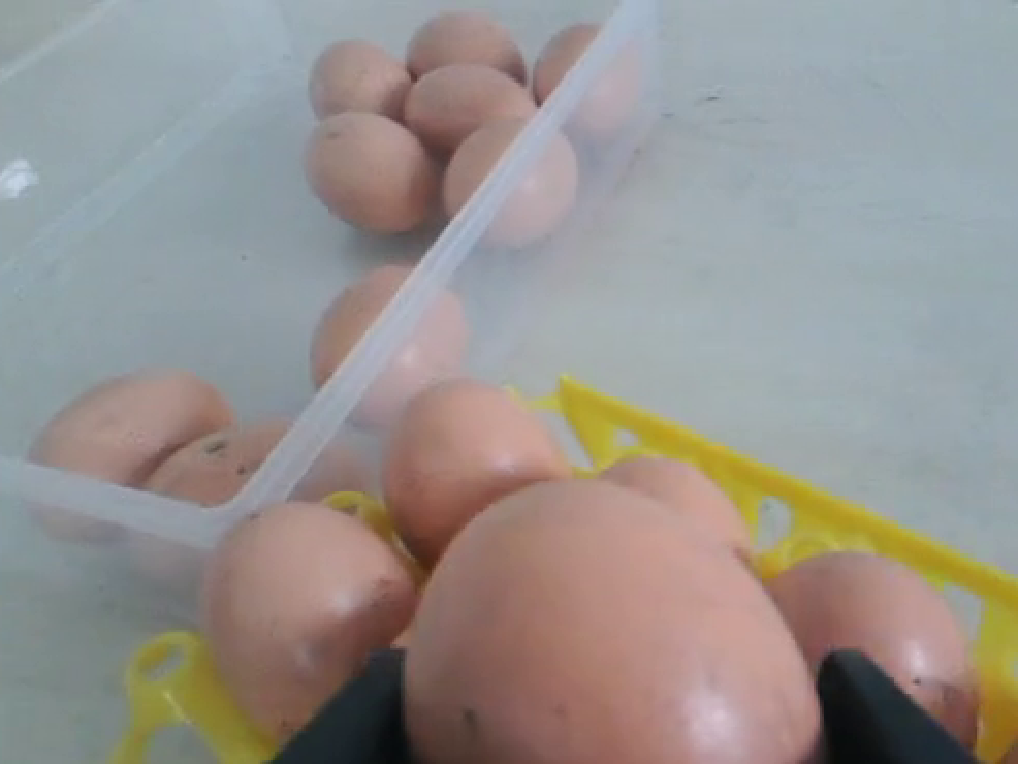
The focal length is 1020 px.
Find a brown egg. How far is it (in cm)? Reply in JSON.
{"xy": [614, 721], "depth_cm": 8.5}
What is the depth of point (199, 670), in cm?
20.3
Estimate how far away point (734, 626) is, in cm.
9.2
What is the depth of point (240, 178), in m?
0.468
